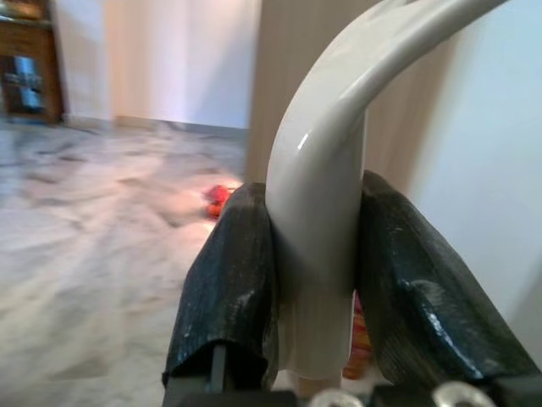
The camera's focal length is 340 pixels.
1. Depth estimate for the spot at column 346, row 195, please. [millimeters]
67 mm
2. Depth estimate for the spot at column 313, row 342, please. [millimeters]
86 mm
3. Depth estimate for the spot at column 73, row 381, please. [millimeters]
815 mm
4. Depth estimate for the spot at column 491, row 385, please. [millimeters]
70 mm
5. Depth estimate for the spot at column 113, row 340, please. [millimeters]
923 mm
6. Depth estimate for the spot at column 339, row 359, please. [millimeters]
94 mm
